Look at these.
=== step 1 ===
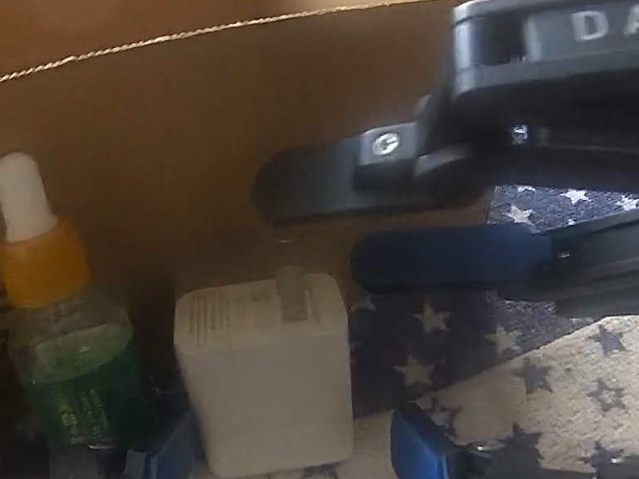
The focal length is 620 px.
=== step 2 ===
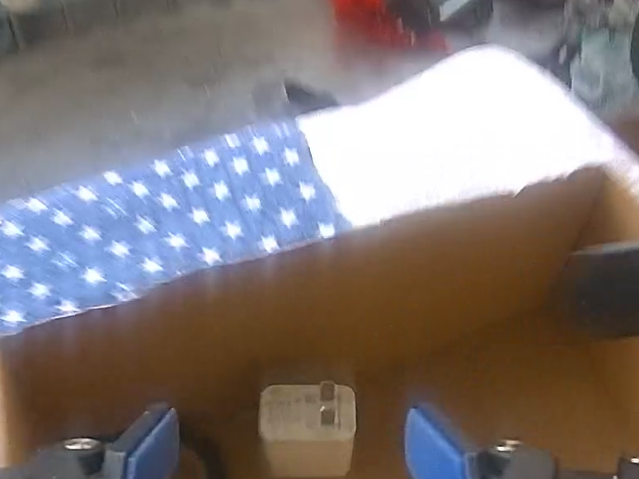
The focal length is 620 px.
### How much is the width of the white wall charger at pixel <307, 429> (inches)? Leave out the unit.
1.8

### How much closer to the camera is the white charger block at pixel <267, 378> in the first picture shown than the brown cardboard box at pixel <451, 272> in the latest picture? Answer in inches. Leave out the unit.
6.3

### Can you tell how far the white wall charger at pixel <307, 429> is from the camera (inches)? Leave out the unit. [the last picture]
11.0

